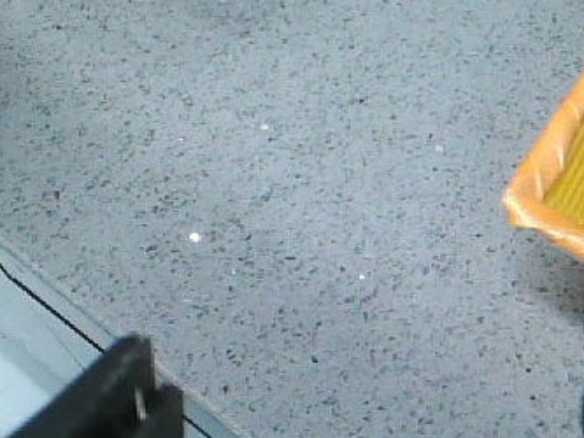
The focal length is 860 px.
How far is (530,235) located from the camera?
1.155ft

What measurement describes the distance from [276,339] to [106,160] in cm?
11.9

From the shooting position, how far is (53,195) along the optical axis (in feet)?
1.269

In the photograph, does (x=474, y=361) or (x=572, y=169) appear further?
(x=474, y=361)

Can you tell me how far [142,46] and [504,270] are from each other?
0.684 ft

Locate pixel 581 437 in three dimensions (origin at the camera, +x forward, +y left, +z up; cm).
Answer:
(31.0, -10.4, -7.8)

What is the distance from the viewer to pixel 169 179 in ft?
1.265

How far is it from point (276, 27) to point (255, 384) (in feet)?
0.602

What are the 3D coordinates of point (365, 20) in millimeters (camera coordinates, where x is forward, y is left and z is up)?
(424, -37, 99)

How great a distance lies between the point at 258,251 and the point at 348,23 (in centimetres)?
13.3

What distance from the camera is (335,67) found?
16.13 inches

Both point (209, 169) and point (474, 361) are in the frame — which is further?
point (209, 169)

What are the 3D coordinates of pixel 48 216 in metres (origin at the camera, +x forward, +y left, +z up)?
(0.382, 0.104, 0.002)

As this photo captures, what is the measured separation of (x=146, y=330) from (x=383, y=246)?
0.328 ft

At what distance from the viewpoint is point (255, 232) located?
367 millimetres

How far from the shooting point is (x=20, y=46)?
43.5 cm

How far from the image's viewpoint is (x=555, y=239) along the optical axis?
272 mm

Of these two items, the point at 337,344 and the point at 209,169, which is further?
the point at 209,169

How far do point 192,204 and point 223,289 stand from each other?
45 millimetres

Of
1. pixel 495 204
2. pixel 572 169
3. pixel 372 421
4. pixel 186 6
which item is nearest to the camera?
pixel 572 169

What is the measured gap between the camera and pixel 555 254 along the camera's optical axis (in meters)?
0.347

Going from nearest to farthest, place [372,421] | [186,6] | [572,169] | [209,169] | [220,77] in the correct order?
[572,169] → [372,421] → [209,169] → [220,77] → [186,6]

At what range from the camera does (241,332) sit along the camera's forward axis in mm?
345
